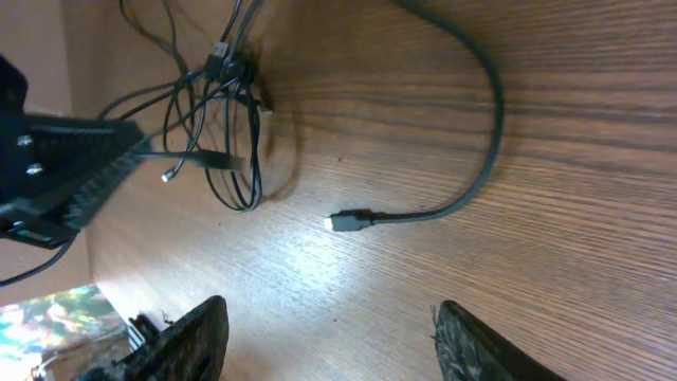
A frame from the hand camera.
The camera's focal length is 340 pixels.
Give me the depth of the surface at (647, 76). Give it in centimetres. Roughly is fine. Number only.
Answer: 12
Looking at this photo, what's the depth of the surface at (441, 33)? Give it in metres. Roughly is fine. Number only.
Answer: 0.17
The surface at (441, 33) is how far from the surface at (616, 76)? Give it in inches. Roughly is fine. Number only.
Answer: 3
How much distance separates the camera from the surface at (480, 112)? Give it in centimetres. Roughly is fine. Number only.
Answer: 16
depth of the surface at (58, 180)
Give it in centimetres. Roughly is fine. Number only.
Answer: 21
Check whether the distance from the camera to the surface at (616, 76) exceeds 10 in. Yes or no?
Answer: No
